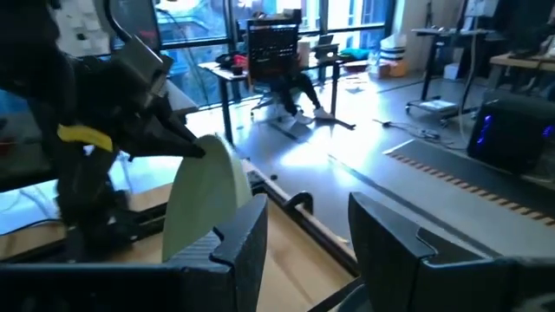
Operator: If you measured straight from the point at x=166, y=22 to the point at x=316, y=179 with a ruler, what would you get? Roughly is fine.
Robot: 273 centimetres
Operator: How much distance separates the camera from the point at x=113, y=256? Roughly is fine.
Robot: 55 centimetres
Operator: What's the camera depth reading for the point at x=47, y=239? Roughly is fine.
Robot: 59 centimetres
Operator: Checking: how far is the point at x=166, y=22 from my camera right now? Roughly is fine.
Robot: 343 centimetres
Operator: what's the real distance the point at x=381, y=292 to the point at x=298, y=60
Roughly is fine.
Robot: 270 centimetres
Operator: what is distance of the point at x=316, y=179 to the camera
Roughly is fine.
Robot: 240 centimetres
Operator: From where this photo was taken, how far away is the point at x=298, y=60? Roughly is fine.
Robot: 261 centimetres
